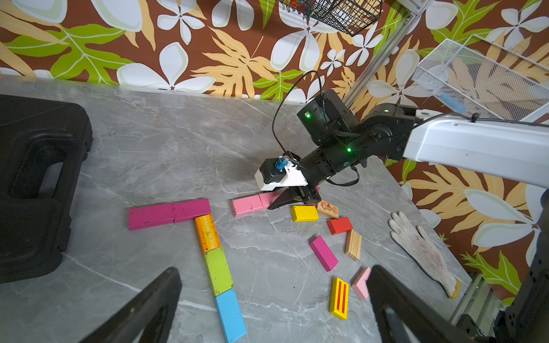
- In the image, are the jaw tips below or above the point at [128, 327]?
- above
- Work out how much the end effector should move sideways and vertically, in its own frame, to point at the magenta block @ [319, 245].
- 3.8 inches right and 8.9 inches down
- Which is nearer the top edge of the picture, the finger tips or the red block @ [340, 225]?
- the red block @ [340, 225]
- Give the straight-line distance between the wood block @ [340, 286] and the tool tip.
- 13.4 inches
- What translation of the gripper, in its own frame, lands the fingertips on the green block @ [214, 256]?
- 3.7 inches left, 6.6 inches down and 6.0 inches forward
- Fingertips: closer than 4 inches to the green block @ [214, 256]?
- no
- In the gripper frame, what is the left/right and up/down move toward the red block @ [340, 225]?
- 6.3 inches right and 9.0 inches down
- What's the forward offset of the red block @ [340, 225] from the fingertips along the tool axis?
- 11.3 inches
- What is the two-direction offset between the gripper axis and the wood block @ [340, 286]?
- 5.1 inches right and 10.4 inches down
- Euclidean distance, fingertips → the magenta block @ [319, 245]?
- 13.2 inches
